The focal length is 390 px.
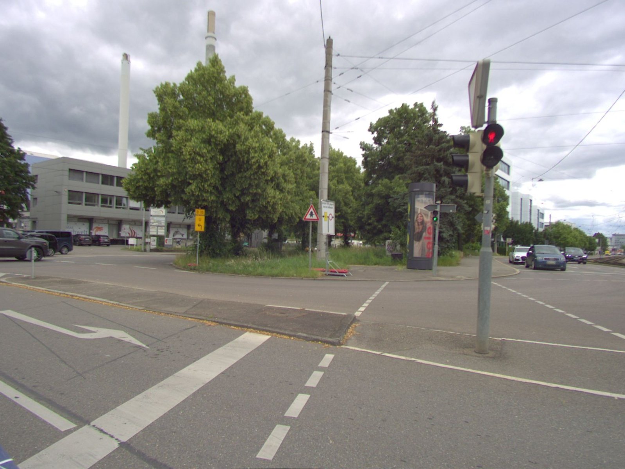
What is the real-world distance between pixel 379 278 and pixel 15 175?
113 ft

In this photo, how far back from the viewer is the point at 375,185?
40.5 meters

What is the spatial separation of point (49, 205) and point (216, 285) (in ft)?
182

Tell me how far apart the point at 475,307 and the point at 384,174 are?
105 feet

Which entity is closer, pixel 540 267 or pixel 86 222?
pixel 540 267

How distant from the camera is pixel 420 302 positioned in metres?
10.4

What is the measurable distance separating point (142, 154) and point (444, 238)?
2178 cm

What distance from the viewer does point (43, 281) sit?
12.9 meters

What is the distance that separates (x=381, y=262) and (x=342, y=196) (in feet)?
69.1

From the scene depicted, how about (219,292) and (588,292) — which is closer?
(219,292)

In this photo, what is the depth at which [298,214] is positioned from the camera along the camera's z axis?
35.6 m

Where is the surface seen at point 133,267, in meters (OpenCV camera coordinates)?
(-10.92, 1.98, 22.99)

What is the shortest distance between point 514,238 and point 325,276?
75041 mm

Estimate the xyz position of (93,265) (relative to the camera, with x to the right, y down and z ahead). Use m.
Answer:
(-13.46, 1.84, 22.97)

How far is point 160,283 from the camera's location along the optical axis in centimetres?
1434

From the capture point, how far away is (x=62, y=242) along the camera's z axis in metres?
31.4

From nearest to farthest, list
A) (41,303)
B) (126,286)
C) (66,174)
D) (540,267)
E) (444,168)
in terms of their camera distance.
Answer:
(41,303) → (126,286) → (540,267) → (444,168) → (66,174)

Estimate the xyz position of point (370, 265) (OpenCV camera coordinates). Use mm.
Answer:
(4149, 2186, 28629)

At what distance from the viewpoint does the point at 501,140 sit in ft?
17.5

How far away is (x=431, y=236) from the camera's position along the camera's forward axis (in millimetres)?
22513

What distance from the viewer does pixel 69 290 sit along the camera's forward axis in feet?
35.2

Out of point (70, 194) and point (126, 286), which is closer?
point (126, 286)

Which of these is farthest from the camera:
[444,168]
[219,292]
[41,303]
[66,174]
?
[66,174]
